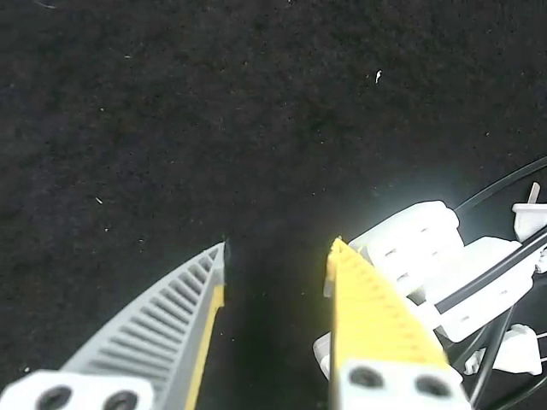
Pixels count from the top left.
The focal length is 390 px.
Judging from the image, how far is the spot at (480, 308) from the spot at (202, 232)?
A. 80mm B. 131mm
B

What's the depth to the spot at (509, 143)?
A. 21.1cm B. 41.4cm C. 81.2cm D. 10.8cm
A

